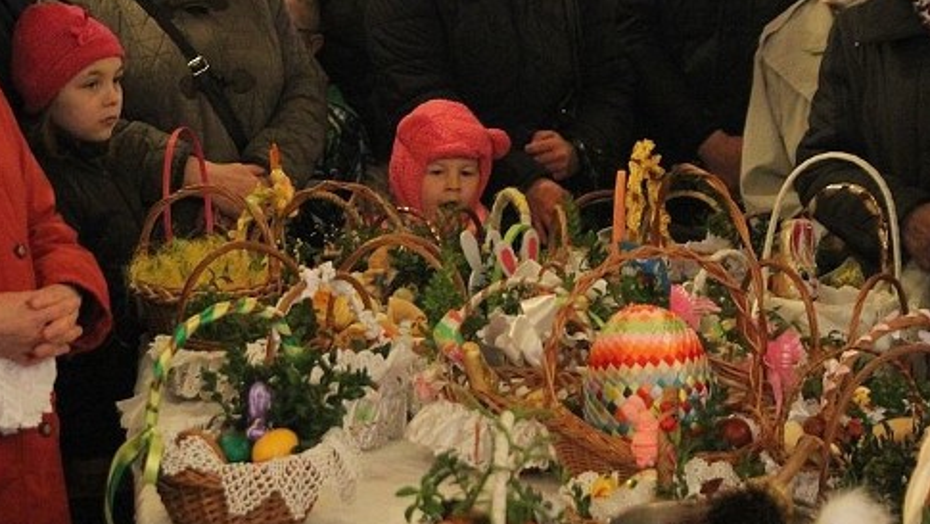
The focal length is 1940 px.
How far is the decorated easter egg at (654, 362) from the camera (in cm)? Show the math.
Edges: (627, 304), (627, 436)
Real span: about 17.8 cm
Span in pixels = 436 - 304 = 132 px
Distance = focal length * real span / span in pixels = 1940 * 17.8 / 132 = 261.6 cm
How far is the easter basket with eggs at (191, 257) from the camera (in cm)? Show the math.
Edges: (179, 129), (258, 298)
Real span: about 33.0 cm
Span in pixels = sqrt((258 - 179)^2 + (298 - 129)^2) = 187 px
Distance = focal length * real span / span in pixels = 1940 * 33.0 / 187 = 342.4 cm
